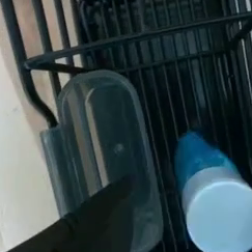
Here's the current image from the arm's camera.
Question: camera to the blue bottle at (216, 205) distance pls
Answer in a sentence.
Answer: By my estimate, the blue bottle at (216, 205) is 8.9 cm from the camera.

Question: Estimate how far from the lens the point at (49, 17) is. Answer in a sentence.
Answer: From the viewpoint of this photo, the point at (49, 17) is 20.1 cm away.

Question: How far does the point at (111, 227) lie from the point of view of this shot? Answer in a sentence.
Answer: Looking through the camera, the point at (111, 227) is about 7.7 cm away.

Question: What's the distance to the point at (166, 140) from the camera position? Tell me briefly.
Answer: The depth of the point at (166, 140) is 18.8 cm.

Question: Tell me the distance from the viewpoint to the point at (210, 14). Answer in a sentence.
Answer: Looking through the camera, the point at (210, 14) is about 17.7 cm away.

